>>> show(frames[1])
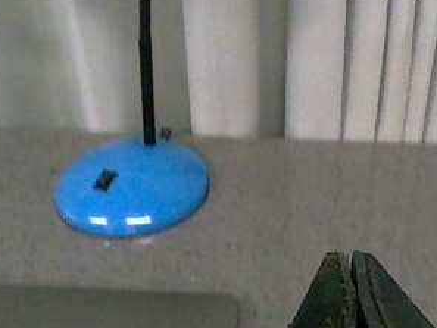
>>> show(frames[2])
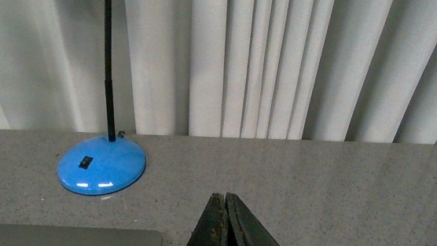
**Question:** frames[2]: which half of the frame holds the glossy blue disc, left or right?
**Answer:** Left

